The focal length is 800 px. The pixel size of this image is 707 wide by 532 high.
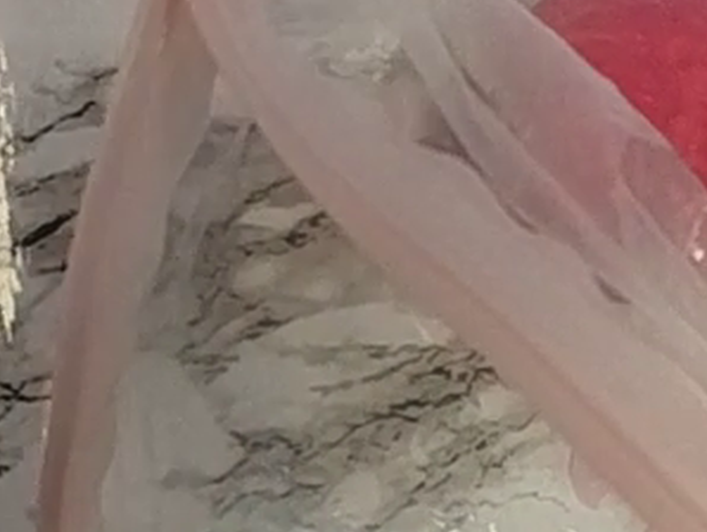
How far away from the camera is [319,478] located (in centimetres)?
16.8

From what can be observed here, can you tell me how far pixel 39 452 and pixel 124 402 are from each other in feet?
0.065

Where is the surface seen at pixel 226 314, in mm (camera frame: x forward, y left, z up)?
(164, 26, -10)

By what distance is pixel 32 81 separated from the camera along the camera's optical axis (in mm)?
151

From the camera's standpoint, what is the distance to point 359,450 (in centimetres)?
17.3

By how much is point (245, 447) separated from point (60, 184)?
0.215 ft

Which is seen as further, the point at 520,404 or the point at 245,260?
the point at 520,404

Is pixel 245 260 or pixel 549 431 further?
pixel 549 431

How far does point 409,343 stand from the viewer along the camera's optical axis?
0.182 m

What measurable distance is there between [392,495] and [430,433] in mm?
17

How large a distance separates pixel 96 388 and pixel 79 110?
0.056 meters

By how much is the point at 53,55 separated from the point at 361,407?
0.100 meters

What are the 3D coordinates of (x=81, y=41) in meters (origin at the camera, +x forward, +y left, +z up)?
(0.157, 0.057, 0.047)

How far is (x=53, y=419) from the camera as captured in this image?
14.5 centimetres

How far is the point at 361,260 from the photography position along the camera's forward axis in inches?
7.06

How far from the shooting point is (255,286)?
0.168 meters

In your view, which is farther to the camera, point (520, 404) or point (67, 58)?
point (520, 404)

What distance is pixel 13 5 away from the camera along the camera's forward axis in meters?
0.151

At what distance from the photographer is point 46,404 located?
5.70 inches

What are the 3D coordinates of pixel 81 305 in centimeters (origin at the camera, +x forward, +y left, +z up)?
(15.1, 5.3, -0.7)
